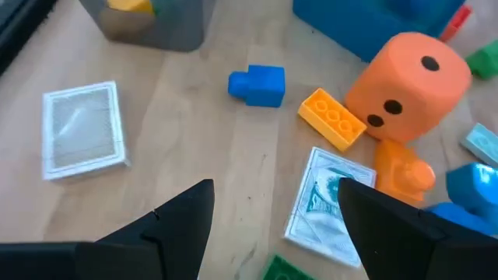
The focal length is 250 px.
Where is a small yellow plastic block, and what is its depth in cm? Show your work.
Pixel: (322, 111)
Edge pixels: (307, 98), (355, 139)
Apparent size = √((355 − 307)² + (139 − 98)²) = 63 px
Physical size ≈ 6.5 cm
Depth = focal length × physical size ÷ apparent size = 250 × 6.5 ÷ 63 = 25.8 cm
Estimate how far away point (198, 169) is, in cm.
24.4
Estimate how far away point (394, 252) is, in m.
0.070
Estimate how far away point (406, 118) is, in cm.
23.1
